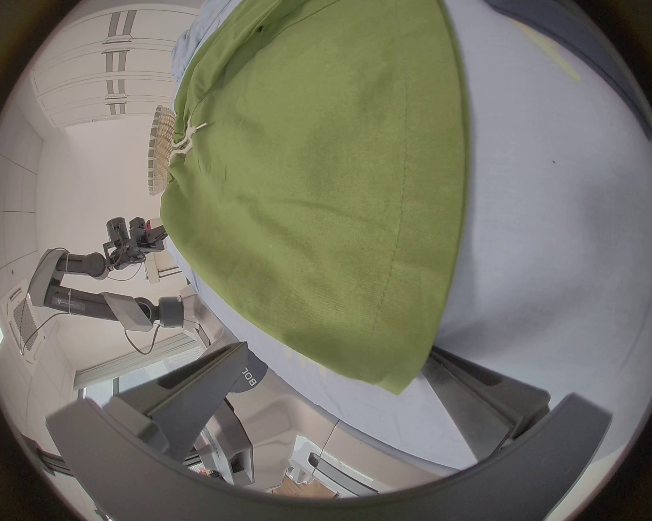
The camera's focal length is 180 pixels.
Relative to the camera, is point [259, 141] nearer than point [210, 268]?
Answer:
yes
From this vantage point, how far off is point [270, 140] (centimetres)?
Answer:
9 centimetres
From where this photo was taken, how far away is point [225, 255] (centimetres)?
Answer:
14 centimetres
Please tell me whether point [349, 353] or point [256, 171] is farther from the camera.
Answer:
point [256, 171]
